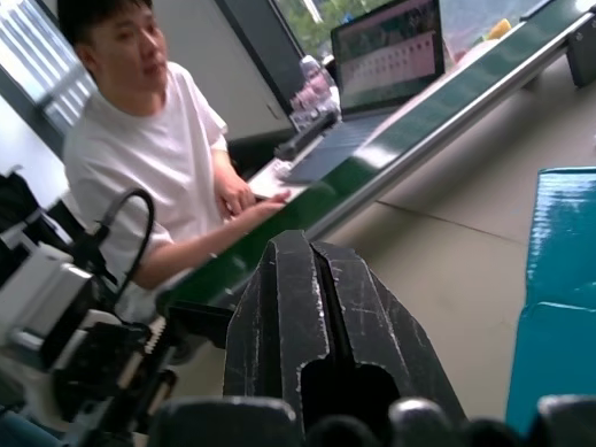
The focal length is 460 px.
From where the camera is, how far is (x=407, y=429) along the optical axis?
57mm

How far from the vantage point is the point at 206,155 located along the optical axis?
942 millimetres

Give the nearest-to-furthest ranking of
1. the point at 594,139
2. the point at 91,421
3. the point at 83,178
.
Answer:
the point at 91,421 < the point at 594,139 < the point at 83,178

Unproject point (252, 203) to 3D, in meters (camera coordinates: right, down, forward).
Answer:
(-0.094, -0.040, 0.925)

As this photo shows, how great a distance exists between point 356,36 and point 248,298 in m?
0.940

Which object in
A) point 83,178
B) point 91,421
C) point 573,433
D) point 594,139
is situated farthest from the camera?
point 83,178

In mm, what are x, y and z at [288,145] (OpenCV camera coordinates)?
(-21, -170, 991)

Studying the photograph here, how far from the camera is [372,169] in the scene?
438mm

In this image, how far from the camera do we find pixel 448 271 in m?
0.388

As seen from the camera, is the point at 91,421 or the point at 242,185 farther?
the point at 242,185

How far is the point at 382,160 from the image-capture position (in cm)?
44.1

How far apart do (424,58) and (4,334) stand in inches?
32.09

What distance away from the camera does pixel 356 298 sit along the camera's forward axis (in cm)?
7.3

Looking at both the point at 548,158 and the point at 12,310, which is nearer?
the point at 12,310

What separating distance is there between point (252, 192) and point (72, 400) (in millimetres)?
723

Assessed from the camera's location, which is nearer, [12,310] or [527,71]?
[12,310]

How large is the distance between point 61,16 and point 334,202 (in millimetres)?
731

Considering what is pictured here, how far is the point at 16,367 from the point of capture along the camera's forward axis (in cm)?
21.8

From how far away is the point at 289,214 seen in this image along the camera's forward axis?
0.471 meters

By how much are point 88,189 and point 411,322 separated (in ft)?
2.902

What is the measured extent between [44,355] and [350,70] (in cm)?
87.3

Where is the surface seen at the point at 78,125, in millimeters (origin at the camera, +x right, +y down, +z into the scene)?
(-433, -193, 873)

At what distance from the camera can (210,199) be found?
0.940 meters
